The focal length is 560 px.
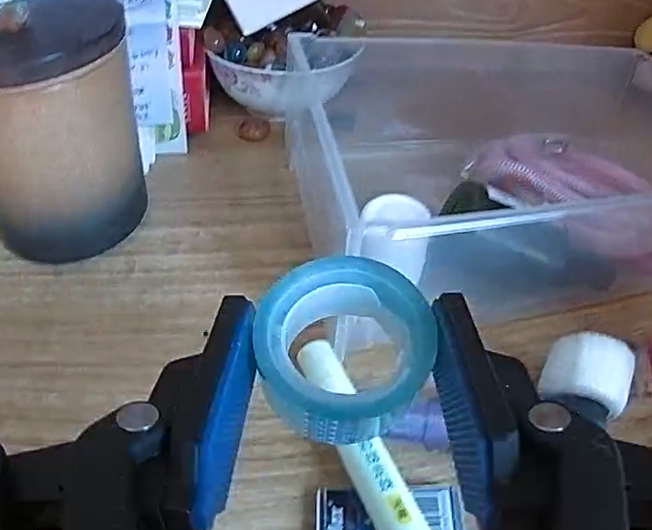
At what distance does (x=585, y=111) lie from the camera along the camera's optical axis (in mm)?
362

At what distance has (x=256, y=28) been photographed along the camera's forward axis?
0.316 metres

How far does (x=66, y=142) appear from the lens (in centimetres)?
21.7

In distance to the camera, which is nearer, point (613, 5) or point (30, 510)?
point (30, 510)

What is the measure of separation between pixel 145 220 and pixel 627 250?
0.810 feet

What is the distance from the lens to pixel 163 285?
0.864 ft

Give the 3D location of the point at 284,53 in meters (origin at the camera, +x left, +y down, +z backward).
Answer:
(0.026, -0.128, -0.323)

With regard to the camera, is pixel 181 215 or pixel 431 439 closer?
pixel 431 439

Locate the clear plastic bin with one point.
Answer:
[538,220]

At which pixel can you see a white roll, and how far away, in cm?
(588, 370), 19.6 cm

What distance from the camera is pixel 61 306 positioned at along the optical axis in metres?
0.248

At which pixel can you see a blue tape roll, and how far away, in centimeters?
(346,407), 10.9 centimeters

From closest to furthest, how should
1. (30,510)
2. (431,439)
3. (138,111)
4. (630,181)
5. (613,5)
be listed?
(30,510), (431,439), (630,181), (138,111), (613,5)

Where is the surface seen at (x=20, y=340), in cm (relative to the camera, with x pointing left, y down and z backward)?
(14.0, 4.0, -23.1)

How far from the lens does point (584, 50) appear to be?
1.067ft

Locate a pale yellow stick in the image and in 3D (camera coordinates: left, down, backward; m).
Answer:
(378, 471), at (-0.017, 0.071, -0.182)

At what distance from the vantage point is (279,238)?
0.961 ft

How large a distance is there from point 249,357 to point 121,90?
6.85 inches

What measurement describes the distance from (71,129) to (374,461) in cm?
17.6

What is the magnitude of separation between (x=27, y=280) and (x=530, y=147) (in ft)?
0.947

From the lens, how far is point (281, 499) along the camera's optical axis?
19.5cm

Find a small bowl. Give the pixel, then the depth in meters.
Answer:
(278, 78), 0.315 meters

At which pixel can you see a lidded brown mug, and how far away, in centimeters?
[41,129], 20.7 centimeters
